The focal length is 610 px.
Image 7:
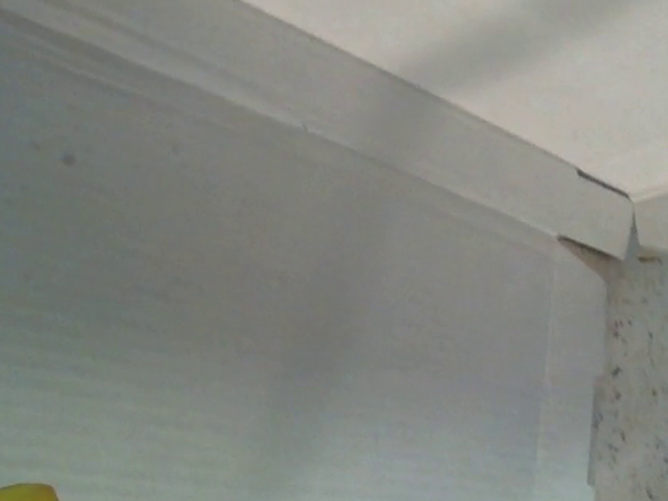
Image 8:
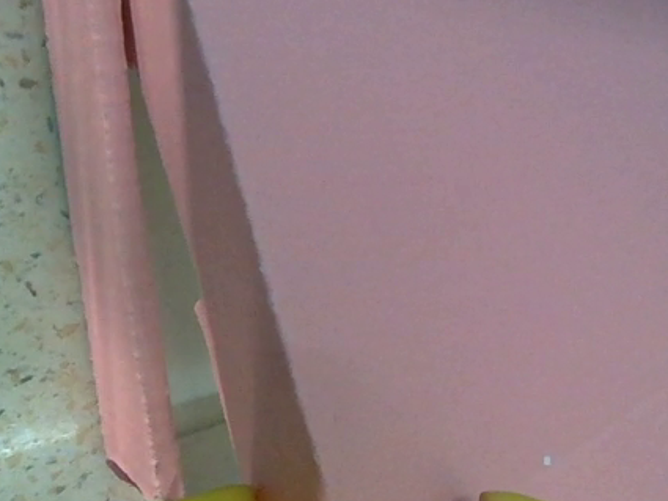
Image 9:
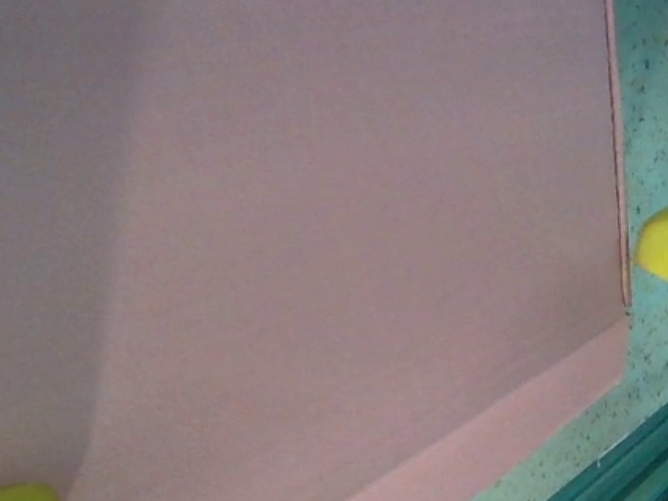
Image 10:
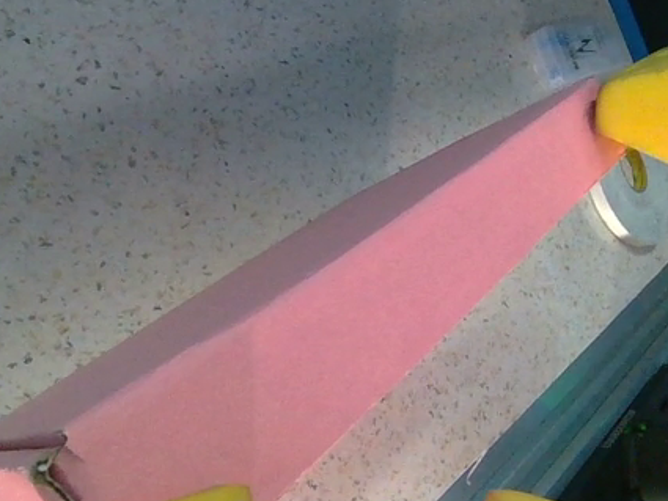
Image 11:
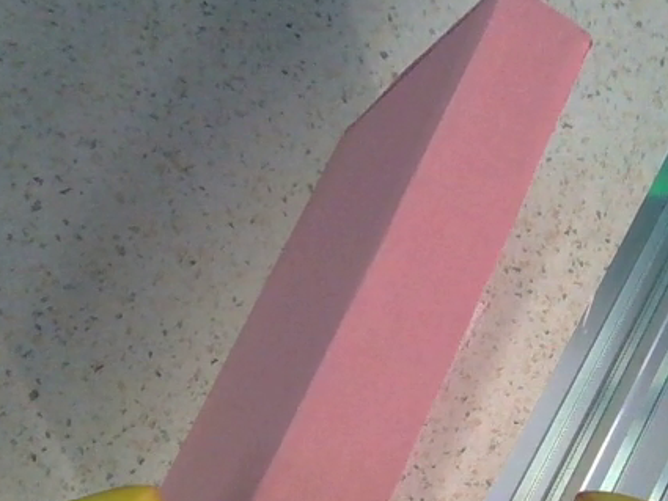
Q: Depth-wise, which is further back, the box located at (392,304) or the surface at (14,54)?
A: Of the two, the box located at (392,304) and the surface at (14,54), the farther is the surface at (14,54).
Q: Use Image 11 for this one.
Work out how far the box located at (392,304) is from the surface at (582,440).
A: The distance of the box located at (392,304) from the surface at (582,440) is about 212 millimetres.
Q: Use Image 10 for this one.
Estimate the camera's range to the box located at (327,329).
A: The camera is separated from the box located at (327,329) by 120 millimetres.
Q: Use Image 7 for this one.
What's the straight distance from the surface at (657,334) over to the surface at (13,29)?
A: The surface at (657,334) and the surface at (13,29) sit about 243 millimetres from each other.
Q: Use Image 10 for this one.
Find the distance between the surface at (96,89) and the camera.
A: The camera sees the surface at (96,89) at a depth of 238 millimetres.
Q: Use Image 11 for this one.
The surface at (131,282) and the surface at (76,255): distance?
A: The distance from the surface at (131,282) to the surface at (76,255) is 22 millimetres.
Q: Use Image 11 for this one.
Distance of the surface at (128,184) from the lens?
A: From where the picture was taken, the surface at (128,184) is about 246 millimetres away.
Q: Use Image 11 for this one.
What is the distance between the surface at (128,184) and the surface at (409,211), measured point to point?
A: In the real scene, the surface at (128,184) and the surface at (409,211) are separated by 150 millimetres, point to point.
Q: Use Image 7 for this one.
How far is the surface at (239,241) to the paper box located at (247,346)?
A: Going straight from the surface at (239,241) to the paper box located at (247,346) covers 27 millimetres.
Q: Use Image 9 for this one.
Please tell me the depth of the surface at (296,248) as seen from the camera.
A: Looking through the camera, the surface at (296,248) is about 115 millimetres away.
